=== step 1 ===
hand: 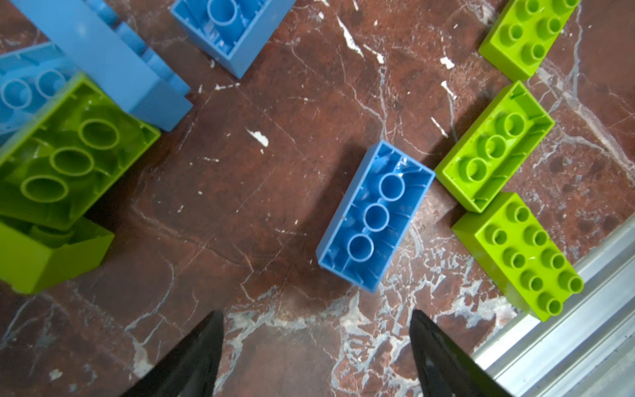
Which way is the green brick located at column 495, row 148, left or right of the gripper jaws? right
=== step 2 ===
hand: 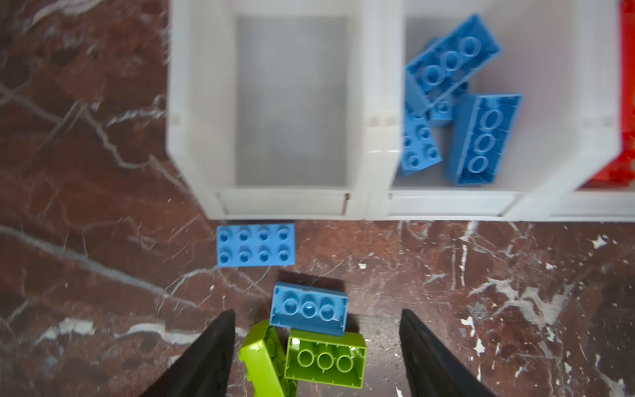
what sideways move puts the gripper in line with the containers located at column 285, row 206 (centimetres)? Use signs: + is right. -2.1
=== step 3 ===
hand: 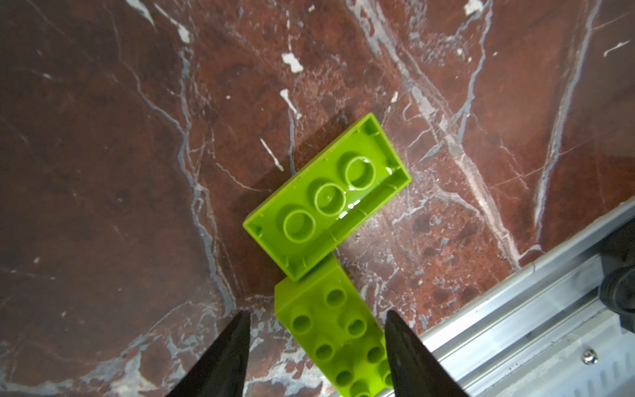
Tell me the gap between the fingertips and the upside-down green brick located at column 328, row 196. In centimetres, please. 5.2
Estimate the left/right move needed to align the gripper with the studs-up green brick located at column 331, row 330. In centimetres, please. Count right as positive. 0.7
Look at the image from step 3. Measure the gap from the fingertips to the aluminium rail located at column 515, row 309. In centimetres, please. 12.9
